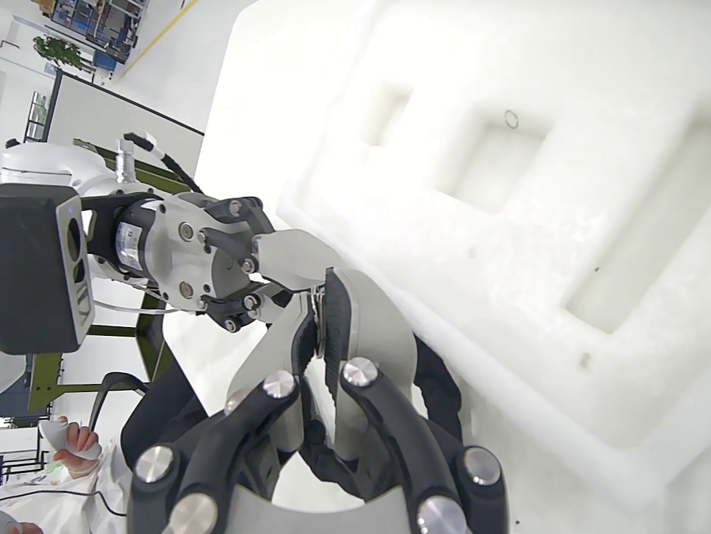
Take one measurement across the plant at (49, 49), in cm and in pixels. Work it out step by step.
Physical span: about 68.6 cm
Opposite edges: (33, 46), (80, 57)
Span in pixels = sqrt((80 - 33)^2 + (57 - 46)^2) = 48 px
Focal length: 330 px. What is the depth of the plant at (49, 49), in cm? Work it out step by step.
Distance from the camera = focal length * physical span / span in pixels = 330 * 68.6 / 48 = 471.6 cm
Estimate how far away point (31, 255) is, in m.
0.128
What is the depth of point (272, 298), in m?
0.202
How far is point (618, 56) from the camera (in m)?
0.133
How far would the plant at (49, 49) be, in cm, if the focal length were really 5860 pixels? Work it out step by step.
Distance from the camera = focal length * physical span / span in pixels = 5860 * 68.6 / 48 = 8374.9 cm
